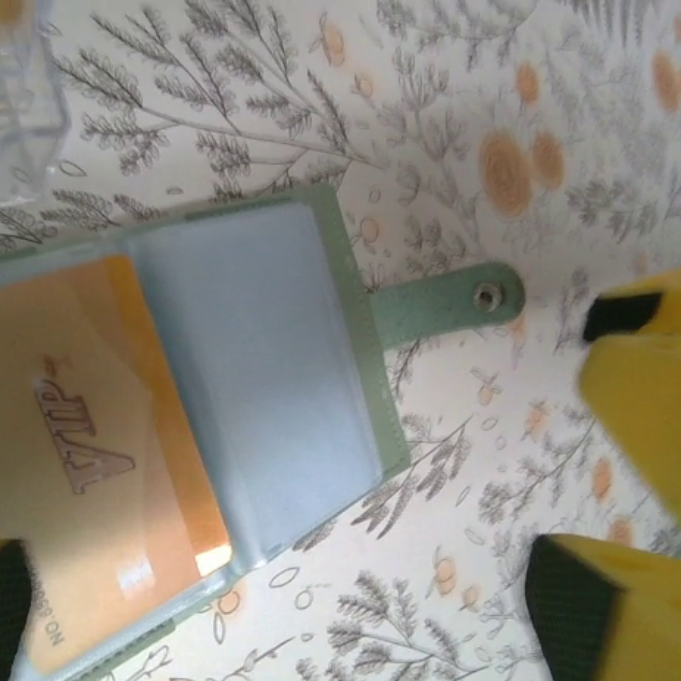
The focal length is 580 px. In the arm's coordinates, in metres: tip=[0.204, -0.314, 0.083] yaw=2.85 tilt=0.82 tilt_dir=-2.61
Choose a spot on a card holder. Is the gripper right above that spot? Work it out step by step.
Card holder: pixel (261, 368)
Where the gripper would land: (132, 516)
Offset right in the image ≈ 0.039 m
Offset up in the image ≈ 0.038 m
Image right, in the arm's axes = (cos(yaw), sin(yaw)) = (cos(2.85), sin(2.85)) = (-0.958, 0.287)
Image up, in the arm's axes = (-sin(yaw), cos(yaw)) = (-0.287, -0.958)
Move = offset right × image right + offset up × image up = 0.039 × (-0.958, 0.287) + 0.038 × (-0.287, -0.958) = (-0.048, -0.025) m
Target = tip + move = (0.204, -0.314) + (-0.048, -0.025) = (0.156, -0.339) m
Distance to move = √((-0.048)² + (-0.025)²) = 0.054 m
Lined up (within 0.02 m)? 0.054 ≥ 0.02, so no
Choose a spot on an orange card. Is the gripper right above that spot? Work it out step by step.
Orange card: pixel (40, 427)
Where the gripper would land: (132, 516)
Offset right in the image ≈ -0.022 m
Offset up in the image ≈ 0.023 m
Image right, in the arm's axes = (cos(yaw), sin(yaw)) = (cos(2.85), sin(2.85)) = (-0.958, 0.287)
Image up, in the arm's axes = (-sin(yaw), cos(yaw)) = (-0.287, -0.958)
Move = offset right × image right + offset up × image up = -0.022 × (-0.958, 0.287) + 0.023 × (-0.287, -0.958) = (0.014, -0.028) m
Target = tip + move = (0.204, -0.314) + (0.014, -0.028) = (0.218, -0.342) m
Distance to move = √(0.014² + (-0.028)²) = 0.031 m
Lined up (within 0.02 m)? 0.031 ≥ 0.02, so no
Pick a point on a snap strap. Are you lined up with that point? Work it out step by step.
Snap strap: pixel (452, 302)
Where the gripper would land: (132, 516)
Offset right in the image ≈ 0.130 m
Offset up in the image ≈ 0.067 m
Image right, in the arm's axes = (cos(yaw), sin(yaw)) = (cos(2.85), sin(2.85)) = (-0.958, 0.287)
Image up, in the arm's axes = (-sin(yaw), cos(yaw)) = (-0.287, -0.958)
Move = offset right × image right + offset up × image up = 0.130 × (-0.958, 0.287) + 0.067 × (-0.287, -0.958) = (-0.144, -0.027) m
Target = tip + move = (0.204, -0.314) + (-0.144, -0.027) = (0.060, -0.341) m
Distance to move = √((-0.144)² + (-0.027)²) = 0.147 m
Lined up (within 0.02 m)? 0.147 ≥ 0.02, so no
